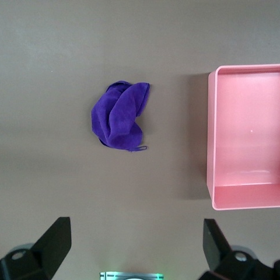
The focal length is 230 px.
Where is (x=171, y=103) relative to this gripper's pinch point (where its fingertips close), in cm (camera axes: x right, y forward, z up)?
(7.9, 39.1, 15.0)

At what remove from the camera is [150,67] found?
1.758 ft

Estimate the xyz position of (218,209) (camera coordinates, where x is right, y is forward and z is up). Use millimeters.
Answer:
(181, 509, -161)

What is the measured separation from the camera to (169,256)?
67.3 centimetres

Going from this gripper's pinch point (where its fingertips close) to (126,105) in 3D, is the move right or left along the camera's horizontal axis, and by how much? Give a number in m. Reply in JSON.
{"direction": "left", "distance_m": 0.030}

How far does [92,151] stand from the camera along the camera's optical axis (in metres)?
0.60

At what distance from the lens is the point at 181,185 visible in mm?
610

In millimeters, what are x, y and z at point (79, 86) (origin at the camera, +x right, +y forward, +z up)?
(-146, 558, 131)

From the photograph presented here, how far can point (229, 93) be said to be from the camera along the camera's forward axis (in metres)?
0.54

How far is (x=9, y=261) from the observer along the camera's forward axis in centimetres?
10.5

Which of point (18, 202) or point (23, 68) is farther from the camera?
point (18, 202)

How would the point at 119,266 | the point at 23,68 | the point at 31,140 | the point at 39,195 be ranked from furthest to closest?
the point at 119,266 > the point at 39,195 > the point at 31,140 > the point at 23,68

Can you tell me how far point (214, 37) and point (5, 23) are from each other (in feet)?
1.57

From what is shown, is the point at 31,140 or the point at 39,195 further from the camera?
the point at 39,195

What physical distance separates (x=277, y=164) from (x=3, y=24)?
75.4cm

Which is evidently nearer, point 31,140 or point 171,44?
point 171,44

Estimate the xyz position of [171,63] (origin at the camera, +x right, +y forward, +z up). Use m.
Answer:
(0.076, 0.530, 0.182)

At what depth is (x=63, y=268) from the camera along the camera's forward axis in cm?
70.4

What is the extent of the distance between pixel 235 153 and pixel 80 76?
436 mm

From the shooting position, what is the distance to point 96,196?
63.3cm

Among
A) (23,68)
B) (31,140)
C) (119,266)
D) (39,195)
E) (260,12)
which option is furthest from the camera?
(119,266)

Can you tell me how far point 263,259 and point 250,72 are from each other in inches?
21.89

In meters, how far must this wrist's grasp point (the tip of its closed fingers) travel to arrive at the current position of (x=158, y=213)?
0.50

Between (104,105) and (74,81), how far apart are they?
11.5 centimetres

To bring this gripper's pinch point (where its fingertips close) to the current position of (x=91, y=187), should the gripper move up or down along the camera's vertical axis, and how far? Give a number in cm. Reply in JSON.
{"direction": "down", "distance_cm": 7.0}

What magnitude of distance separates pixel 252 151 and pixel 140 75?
0.35 m

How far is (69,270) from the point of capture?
0.70 meters
